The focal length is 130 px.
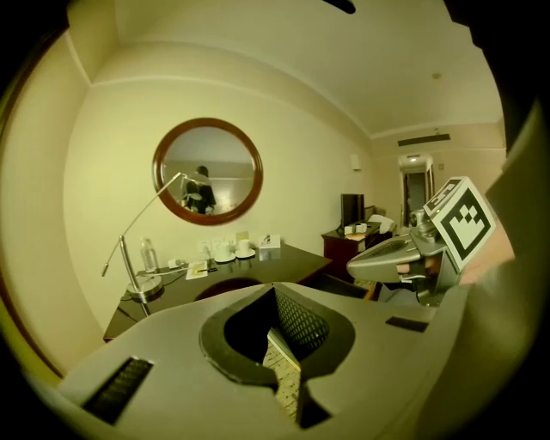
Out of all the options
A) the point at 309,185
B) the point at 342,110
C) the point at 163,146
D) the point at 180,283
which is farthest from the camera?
the point at 342,110

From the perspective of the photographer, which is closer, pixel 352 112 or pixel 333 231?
pixel 333 231

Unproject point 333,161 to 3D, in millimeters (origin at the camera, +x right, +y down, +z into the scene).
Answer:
(861, -796, 1653)

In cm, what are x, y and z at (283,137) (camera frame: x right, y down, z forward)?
(11.4, -81.5, 117.8)

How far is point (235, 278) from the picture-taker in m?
0.62

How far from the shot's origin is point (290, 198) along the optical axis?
1.25 metres

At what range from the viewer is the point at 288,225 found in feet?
4.11

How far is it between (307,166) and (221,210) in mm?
1034

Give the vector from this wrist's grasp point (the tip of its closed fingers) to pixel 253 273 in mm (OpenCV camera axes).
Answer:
(-108, 244, 554)

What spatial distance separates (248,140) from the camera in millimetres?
983

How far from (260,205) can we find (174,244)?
2.337 ft

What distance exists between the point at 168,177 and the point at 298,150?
3.997 feet

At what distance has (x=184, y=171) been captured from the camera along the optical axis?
2.463 ft

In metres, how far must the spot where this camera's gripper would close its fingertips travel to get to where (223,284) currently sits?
0.58

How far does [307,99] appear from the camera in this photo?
134.8cm

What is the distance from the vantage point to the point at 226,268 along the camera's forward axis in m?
0.72

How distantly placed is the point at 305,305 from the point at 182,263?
0.95 m

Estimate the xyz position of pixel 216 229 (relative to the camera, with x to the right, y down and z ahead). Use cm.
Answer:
(-40.1, 8.3, 89.5)

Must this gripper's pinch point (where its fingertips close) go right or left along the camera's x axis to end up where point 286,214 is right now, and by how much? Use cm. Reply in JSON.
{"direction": "right", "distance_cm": 13.3}

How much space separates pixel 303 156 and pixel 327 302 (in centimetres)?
149.6

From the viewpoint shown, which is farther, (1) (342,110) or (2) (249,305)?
(1) (342,110)

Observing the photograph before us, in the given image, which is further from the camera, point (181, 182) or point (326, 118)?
point (326, 118)

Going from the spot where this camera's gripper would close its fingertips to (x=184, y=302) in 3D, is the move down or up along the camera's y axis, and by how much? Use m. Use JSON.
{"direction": "down", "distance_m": 0.291}

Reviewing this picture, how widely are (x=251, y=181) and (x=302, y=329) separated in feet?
3.42

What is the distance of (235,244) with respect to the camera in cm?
97.5

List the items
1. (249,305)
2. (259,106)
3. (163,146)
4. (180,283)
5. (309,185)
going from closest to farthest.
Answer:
(249,305)
(180,283)
(163,146)
(259,106)
(309,185)

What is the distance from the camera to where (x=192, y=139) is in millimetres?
757
